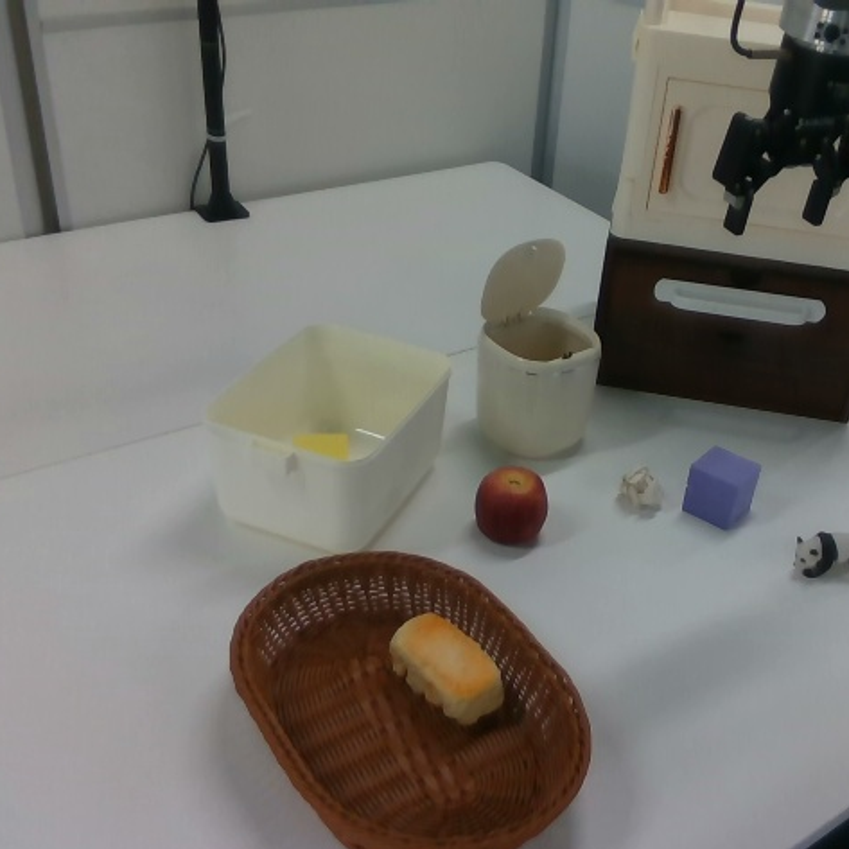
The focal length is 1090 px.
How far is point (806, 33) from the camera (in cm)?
86.4
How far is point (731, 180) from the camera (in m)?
0.926
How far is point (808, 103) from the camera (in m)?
0.894
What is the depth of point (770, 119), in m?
0.924
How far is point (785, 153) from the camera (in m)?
0.927
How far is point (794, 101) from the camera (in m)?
0.900
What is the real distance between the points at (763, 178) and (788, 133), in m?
0.042
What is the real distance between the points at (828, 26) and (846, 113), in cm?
8.0
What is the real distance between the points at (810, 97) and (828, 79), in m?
0.019
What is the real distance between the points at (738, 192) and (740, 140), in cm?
4.7
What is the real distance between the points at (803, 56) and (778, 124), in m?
0.058
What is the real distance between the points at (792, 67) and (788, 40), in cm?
3.7
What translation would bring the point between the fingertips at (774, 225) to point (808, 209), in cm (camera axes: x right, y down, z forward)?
3.6, -1.9, 1.9
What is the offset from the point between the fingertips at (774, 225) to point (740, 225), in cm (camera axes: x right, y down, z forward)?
-3.8, 0.6, -3.3
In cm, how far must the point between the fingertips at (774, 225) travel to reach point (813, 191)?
5.1
